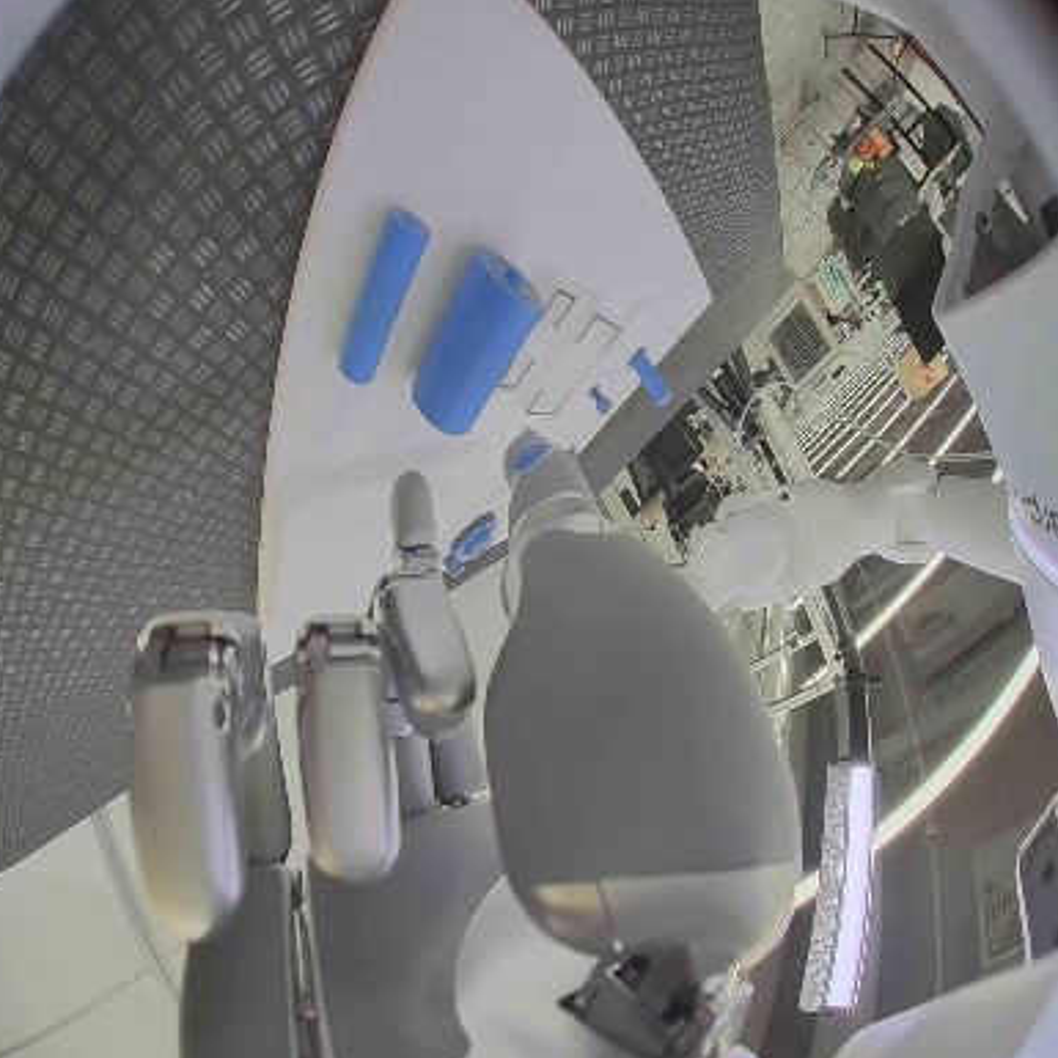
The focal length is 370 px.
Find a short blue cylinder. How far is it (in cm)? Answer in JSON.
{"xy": [397, 256], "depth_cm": 9.1}
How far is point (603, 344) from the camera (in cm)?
25.0
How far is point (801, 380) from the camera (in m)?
1.893
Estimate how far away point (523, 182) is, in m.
0.105
